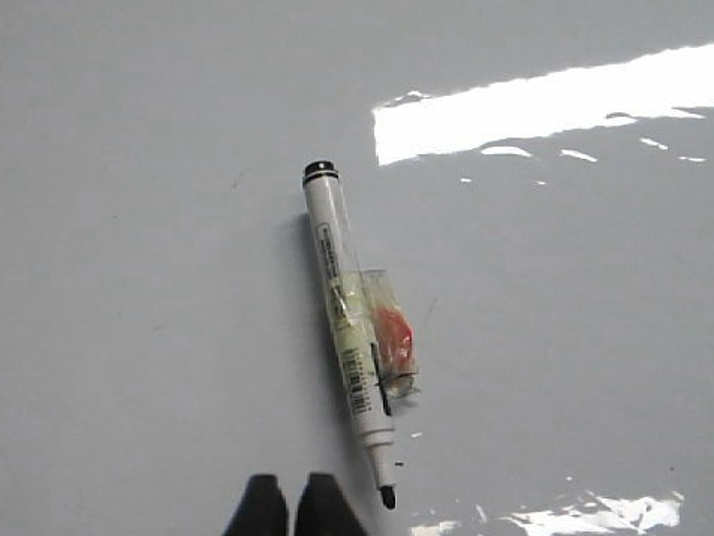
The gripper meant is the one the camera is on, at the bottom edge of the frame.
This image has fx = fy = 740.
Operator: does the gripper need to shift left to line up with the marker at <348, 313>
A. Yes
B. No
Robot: B
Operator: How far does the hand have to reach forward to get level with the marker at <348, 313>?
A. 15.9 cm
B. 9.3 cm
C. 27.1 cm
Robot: A
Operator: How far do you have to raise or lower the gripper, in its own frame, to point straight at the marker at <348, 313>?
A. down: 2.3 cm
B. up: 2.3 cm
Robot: A
